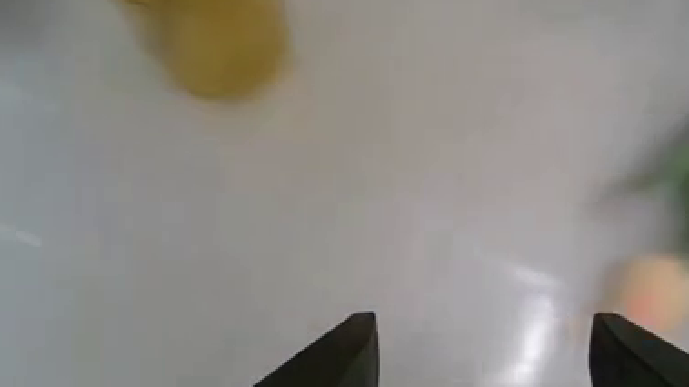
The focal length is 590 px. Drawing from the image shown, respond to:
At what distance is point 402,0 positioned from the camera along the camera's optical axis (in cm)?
30.0

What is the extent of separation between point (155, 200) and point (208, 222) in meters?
0.03

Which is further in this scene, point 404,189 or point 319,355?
point 404,189

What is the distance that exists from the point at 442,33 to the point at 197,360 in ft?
0.63

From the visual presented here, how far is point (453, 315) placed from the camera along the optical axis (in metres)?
0.26

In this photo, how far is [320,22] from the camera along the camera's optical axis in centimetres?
29.7

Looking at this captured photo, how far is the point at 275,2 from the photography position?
0.831 feet

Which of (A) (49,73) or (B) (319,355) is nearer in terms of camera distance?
(B) (319,355)

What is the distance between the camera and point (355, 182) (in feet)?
0.91

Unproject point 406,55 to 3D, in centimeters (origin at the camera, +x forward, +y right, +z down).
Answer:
(29.2, 3.1, -6.7)

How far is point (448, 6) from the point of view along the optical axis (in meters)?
0.30

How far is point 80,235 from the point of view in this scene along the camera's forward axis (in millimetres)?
274

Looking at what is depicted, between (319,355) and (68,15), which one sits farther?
(68,15)

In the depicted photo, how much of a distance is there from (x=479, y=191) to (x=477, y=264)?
0.04m

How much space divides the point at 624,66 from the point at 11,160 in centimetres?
29.2

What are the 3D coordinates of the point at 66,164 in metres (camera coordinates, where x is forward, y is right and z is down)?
(0.282, -0.121, -0.012)

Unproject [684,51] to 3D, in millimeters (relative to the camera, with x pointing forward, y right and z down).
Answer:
(290, 177, -75)

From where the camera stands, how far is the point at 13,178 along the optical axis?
0.922 ft

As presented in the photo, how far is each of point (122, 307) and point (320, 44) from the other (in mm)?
150

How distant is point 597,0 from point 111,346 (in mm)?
285

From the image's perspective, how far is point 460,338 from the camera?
0.26 m
